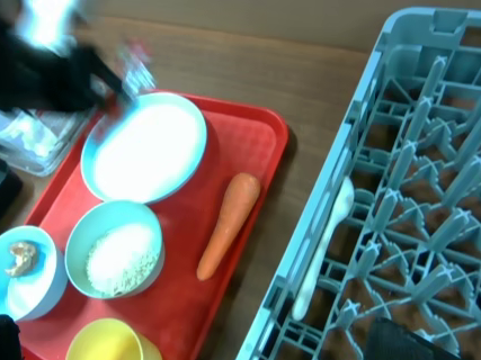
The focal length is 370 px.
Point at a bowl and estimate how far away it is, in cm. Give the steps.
Location: (23, 297)
Opposite edges: (19, 226), (19, 320)
Apparent size = 320 - 226 = 94 px
True size ≈ 11.5 cm
Distance from the camera = focal length * true size / apparent size = 370 * 11.5 / 94 = 45.3 cm
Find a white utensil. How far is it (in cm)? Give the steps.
Location: (346, 195)
Opposite edges: (296, 320), (351, 183)
Apparent size = sqrt((351 - 296)^2 + (320 - 183)^2) = 148 px
True size ≈ 15.0 cm
Distance from the camera = focal length * true size / apparent size = 370 * 15.0 / 148 = 37.5 cm
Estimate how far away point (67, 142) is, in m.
0.56
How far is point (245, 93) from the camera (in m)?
0.52
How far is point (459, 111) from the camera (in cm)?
40.0
